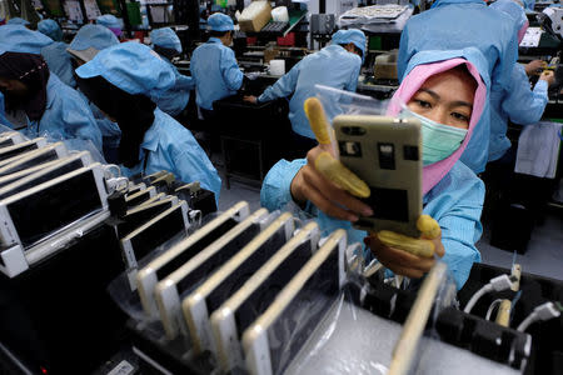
Q1. How far does the camera sit from the hair net @ (130, 69)? Roughly is fine. Say it as you would aloud.
A1. one hundred fifteen centimetres

